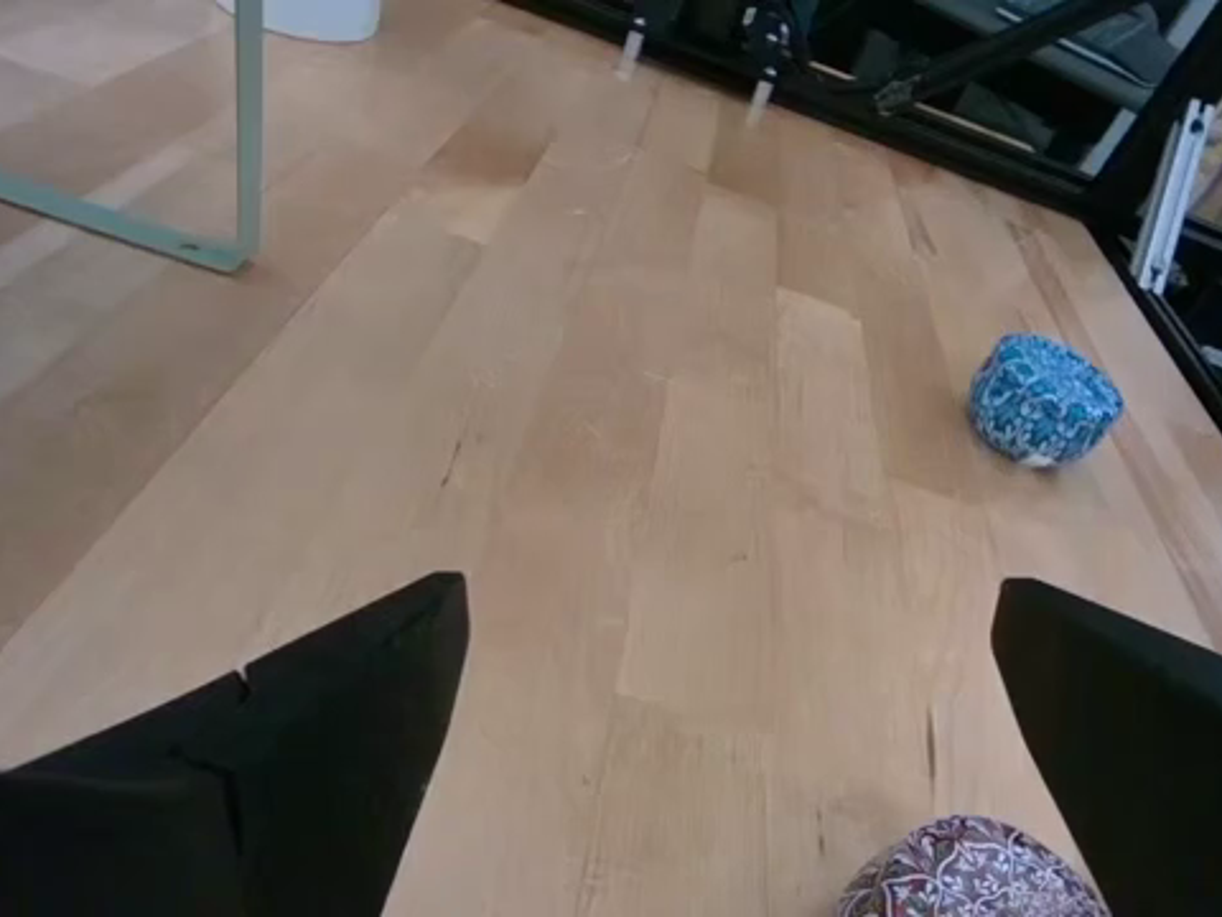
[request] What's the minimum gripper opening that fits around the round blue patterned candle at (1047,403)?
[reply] Probably around 0.060 m.
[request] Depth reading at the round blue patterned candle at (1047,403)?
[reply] Maybe 0.364 m.
